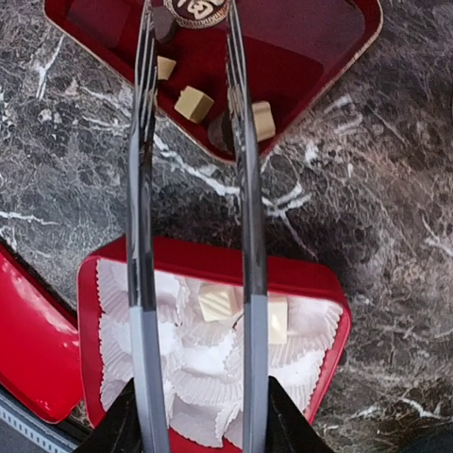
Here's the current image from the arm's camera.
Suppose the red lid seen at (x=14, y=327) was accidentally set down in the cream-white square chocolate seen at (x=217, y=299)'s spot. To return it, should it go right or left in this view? left
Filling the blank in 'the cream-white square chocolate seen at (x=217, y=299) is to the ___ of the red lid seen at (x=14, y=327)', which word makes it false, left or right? left
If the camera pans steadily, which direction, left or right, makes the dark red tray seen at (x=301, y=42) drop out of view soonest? left
